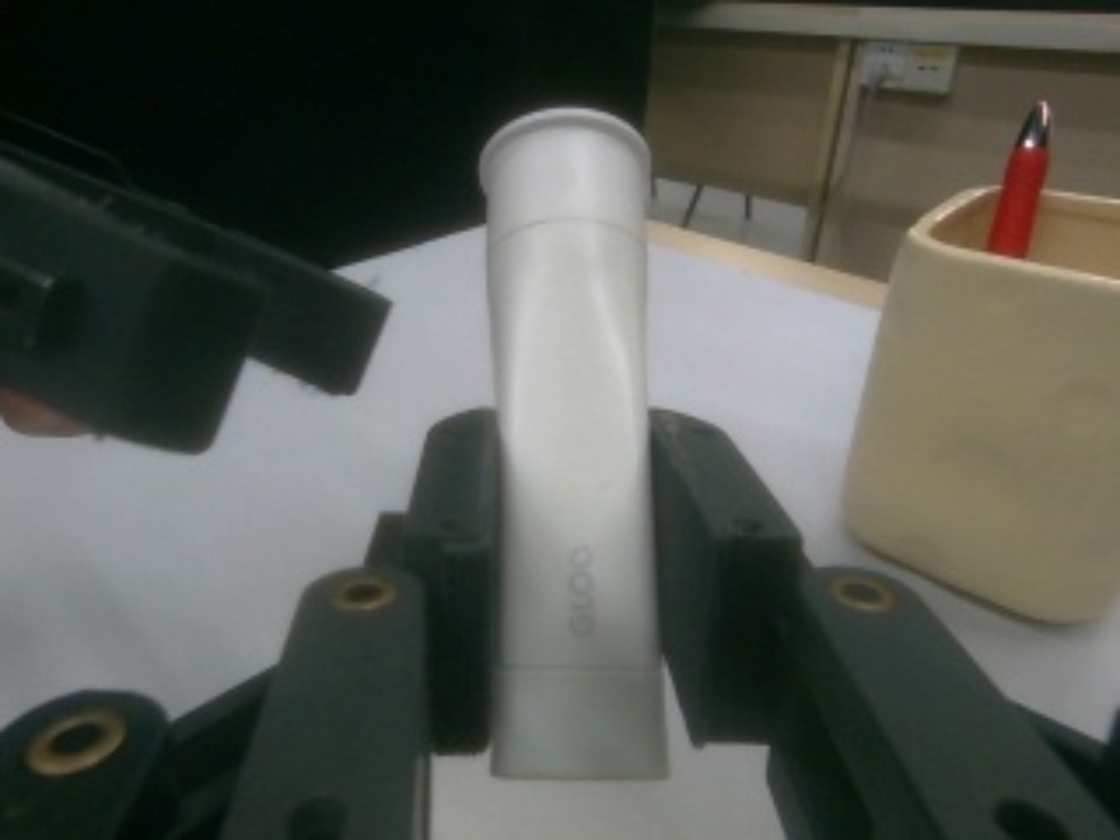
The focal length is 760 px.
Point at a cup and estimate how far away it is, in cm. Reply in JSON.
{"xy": [1058, 362], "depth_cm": 19.4}
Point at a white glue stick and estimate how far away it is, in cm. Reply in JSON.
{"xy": [561, 169], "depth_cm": 9.1}
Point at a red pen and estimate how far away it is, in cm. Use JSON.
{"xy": [1027, 166], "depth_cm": 24.0}
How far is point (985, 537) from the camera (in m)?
0.227
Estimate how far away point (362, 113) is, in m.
1.283
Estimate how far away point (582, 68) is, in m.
1.352
